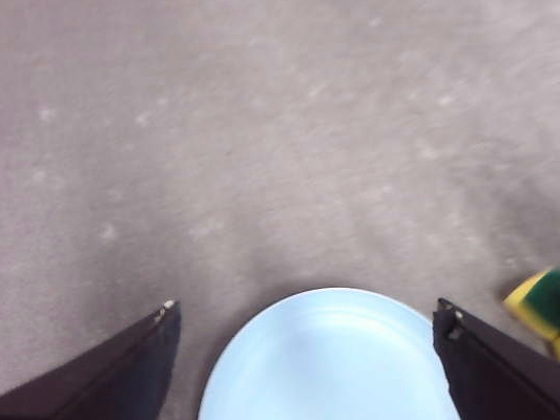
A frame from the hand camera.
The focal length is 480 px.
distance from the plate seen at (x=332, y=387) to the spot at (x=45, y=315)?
21.1 centimetres
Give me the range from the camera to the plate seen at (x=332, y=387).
34.0 centimetres
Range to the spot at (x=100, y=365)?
9.5 centimetres
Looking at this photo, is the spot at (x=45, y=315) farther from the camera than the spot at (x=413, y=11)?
no
